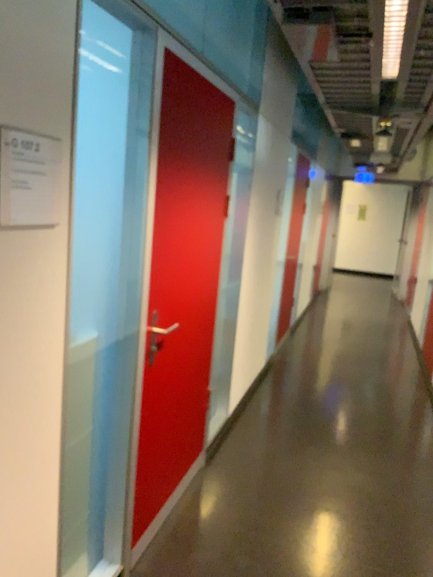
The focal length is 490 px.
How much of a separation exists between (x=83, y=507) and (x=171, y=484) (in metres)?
0.72

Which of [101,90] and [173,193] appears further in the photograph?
[173,193]

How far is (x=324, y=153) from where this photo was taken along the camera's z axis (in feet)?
16.4

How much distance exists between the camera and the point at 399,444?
343 centimetres

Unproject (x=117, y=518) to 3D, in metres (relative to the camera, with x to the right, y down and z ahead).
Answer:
(-0.40, 0.97, 2.00)

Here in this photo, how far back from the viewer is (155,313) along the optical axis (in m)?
1.99

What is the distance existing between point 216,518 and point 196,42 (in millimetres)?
2711

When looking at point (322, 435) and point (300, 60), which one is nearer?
point (300, 60)

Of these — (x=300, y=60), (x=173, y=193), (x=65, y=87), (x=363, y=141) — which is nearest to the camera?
(x=65, y=87)

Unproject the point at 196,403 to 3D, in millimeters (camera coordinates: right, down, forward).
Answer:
(-108, 672, 2695)

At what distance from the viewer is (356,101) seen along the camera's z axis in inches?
126

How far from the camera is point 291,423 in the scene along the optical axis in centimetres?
358

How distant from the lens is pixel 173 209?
6.64 feet

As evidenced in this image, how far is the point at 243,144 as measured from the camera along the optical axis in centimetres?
293

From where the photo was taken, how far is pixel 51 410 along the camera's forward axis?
135 centimetres

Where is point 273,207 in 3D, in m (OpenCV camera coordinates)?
(0.45, -0.59, 3.82)

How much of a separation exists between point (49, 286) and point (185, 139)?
1020 millimetres

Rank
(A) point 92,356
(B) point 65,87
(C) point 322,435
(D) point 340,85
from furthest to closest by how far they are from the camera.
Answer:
(C) point 322,435 → (D) point 340,85 → (A) point 92,356 → (B) point 65,87

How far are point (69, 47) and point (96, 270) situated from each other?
0.72 m

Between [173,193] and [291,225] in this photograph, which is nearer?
[173,193]

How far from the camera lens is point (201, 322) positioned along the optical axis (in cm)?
261

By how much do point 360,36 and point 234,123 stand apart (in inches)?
36.4

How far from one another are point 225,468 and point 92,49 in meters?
2.35
